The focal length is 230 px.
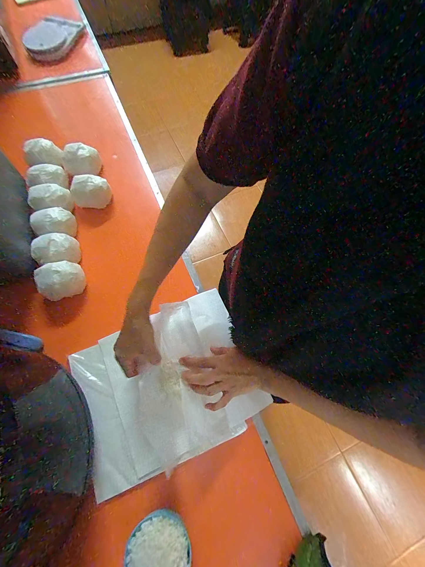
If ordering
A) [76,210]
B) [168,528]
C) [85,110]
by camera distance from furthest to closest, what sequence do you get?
[85,110] → [76,210] → [168,528]

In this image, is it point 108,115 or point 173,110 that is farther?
point 108,115

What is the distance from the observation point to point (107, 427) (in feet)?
1.359

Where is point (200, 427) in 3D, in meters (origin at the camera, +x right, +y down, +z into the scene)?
(-0.021, 0.252, 0.406)

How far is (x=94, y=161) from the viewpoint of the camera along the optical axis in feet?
1.979

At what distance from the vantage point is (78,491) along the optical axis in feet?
1.223

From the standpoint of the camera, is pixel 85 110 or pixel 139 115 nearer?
pixel 139 115

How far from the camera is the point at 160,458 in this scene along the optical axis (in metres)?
0.397

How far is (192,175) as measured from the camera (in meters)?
0.337

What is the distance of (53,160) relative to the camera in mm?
575

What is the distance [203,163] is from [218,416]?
405mm

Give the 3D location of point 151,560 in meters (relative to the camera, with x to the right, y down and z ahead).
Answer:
(-0.082, 0.371, 0.310)

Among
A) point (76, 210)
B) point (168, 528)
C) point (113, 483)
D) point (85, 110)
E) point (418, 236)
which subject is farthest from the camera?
point (85, 110)

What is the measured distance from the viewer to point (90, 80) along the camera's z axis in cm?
78.6

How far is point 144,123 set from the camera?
589 millimetres

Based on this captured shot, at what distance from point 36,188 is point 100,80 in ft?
1.854

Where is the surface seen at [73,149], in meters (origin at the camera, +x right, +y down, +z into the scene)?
(-0.345, -0.333, 0.575)

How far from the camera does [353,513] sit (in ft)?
3.143

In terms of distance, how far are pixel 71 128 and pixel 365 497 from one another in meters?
2.111

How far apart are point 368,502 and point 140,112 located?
170.6 cm

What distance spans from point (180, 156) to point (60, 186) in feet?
1.189

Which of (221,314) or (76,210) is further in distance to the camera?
(76,210)

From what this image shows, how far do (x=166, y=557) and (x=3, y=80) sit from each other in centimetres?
119.5
